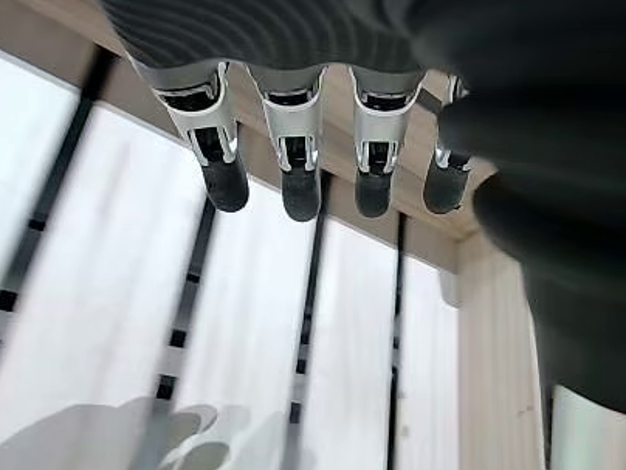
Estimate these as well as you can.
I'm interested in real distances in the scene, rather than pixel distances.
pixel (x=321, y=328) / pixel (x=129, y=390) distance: 14.7 cm.
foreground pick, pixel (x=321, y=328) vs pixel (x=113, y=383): Pixel (x=113, y=383).
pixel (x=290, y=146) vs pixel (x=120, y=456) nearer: Pixel (x=290, y=146).
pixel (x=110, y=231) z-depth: 30.2 cm.
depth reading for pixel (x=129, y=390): 27.2 cm.
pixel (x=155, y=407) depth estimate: 27.6 cm.
